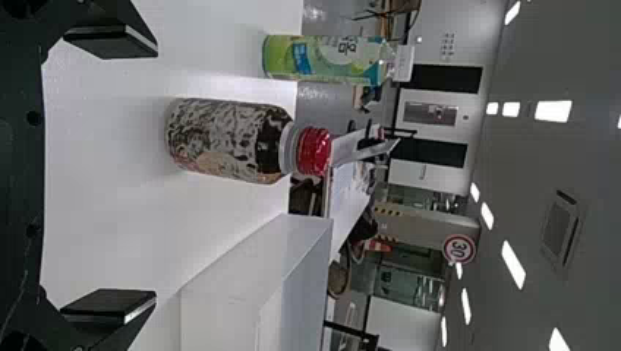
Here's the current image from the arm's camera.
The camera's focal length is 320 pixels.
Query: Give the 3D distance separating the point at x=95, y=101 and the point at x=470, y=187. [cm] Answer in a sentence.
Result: The distance separating the point at x=95, y=101 and the point at x=470, y=187 is roughly 1090.7 centimeters.
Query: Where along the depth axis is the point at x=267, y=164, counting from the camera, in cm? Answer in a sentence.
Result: Relative to the camera, the point at x=267, y=164 sits at a depth of 23.7 centimeters.
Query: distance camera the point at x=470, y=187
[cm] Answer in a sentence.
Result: The point at x=470, y=187 has a depth from the camera of 982.5 centimeters.
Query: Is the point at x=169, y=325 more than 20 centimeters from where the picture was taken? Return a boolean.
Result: True
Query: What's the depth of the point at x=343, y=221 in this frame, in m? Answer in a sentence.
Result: Looking through the camera, the point at x=343, y=221 is about 1.589 meters away.
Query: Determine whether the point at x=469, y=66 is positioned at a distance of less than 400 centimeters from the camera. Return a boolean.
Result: False
